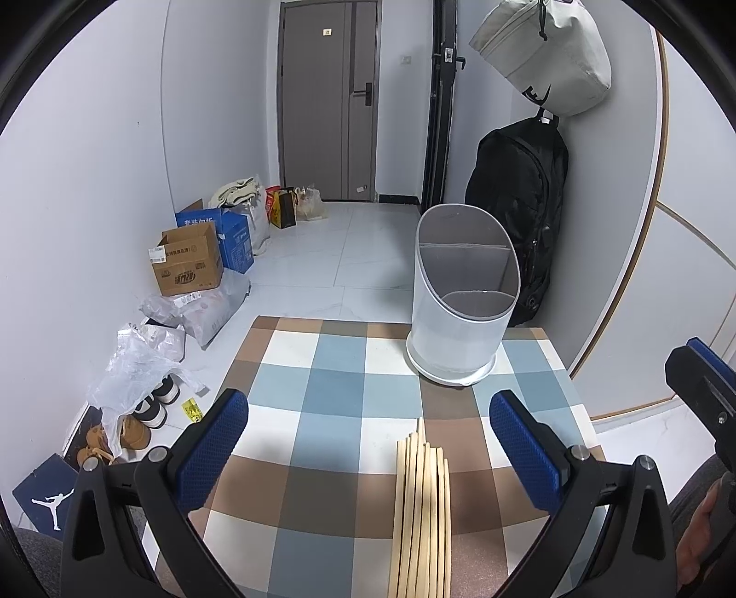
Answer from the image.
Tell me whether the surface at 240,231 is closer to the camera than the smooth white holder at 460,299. no
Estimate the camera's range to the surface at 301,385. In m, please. around 0.307 m
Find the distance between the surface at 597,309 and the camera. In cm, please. around 35.0 cm
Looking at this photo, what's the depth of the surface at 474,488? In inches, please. around 8.2 in
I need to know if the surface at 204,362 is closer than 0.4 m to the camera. no
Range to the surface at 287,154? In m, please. around 2.177 m
